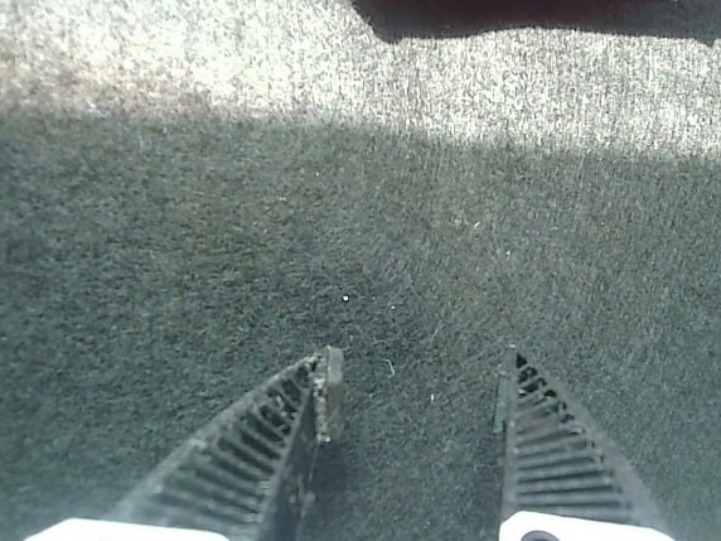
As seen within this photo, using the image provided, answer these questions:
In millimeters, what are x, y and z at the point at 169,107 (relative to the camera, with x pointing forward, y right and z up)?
(145, -48, 41)

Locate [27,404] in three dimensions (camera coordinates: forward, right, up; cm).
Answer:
(13.4, -7.8, -3.1)

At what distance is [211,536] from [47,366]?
0.266 ft

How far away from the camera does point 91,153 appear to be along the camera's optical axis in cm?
14.1

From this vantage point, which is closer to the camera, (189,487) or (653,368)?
(189,487)

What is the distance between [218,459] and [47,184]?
0.277 ft

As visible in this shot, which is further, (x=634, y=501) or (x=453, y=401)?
(x=453, y=401)

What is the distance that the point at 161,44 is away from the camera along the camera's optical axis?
0.477 feet

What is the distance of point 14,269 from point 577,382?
5.88 inches

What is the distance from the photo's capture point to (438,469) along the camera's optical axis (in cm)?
15.2

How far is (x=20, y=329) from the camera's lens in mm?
135

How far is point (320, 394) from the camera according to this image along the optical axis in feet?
0.401

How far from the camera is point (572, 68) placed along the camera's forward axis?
0.171 m

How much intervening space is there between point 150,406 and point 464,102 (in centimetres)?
11.6

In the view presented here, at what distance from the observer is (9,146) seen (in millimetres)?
137

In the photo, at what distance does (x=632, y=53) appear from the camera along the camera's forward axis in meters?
0.176

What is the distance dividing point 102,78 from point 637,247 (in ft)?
0.505

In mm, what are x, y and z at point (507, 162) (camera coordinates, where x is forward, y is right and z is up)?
(164, 42, 31)

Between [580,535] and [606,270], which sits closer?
[580,535]

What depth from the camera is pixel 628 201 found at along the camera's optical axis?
0.172m

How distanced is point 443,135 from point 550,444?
9.1 centimetres
